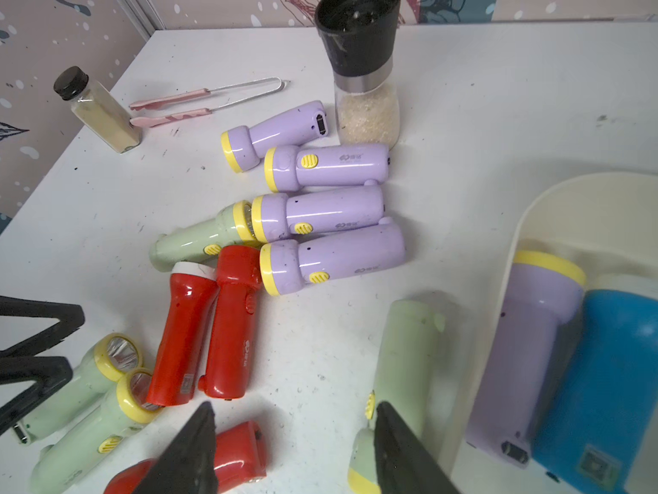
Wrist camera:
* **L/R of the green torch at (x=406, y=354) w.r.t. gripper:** right
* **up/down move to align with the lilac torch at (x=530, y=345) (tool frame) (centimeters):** down 3.7
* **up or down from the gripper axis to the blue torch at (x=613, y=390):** down
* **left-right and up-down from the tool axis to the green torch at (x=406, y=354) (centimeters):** right 7.4, down 5.6
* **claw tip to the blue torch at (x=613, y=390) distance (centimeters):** 18.6
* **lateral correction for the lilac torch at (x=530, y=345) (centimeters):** right 14.2
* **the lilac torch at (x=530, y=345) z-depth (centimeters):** 17.4
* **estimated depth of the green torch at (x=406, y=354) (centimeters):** 19.5
